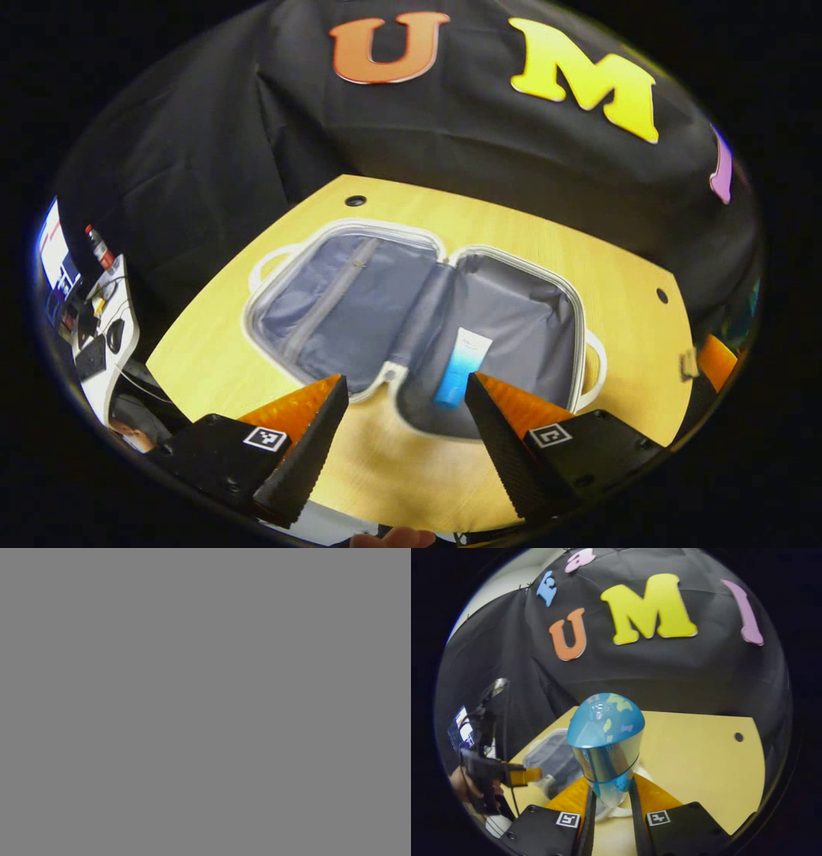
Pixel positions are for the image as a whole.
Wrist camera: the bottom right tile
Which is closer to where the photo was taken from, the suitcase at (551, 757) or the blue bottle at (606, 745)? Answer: The blue bottle.
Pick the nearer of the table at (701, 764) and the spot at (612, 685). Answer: The table at (701, 764).
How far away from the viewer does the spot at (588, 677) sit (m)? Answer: Around 0.841m.
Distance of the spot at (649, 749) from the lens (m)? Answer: Around 0.509m.
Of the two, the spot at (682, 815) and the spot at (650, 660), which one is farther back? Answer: The spot at (650, 660).
